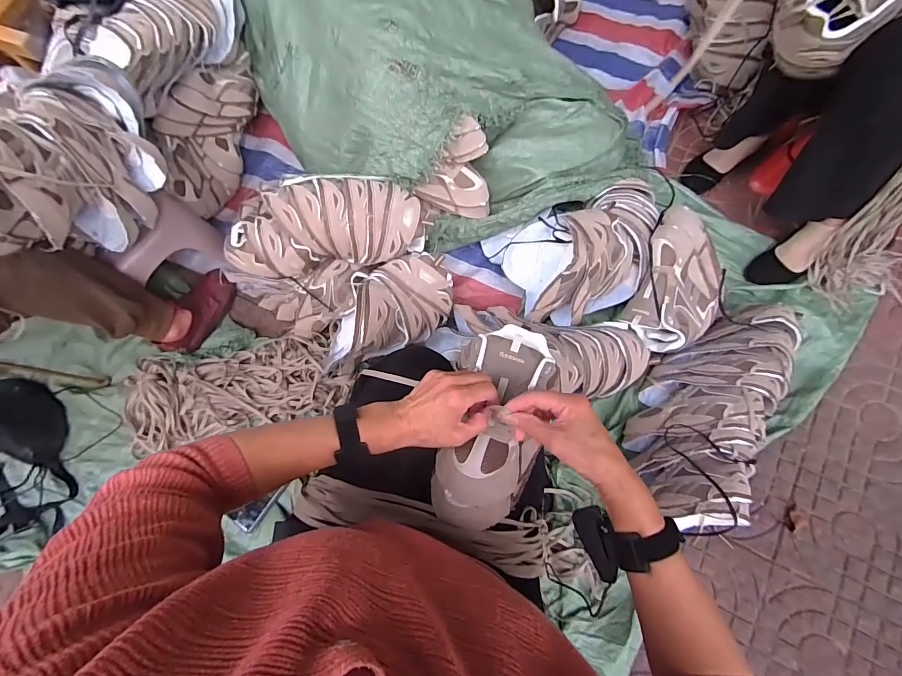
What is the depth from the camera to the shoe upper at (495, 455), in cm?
51.7
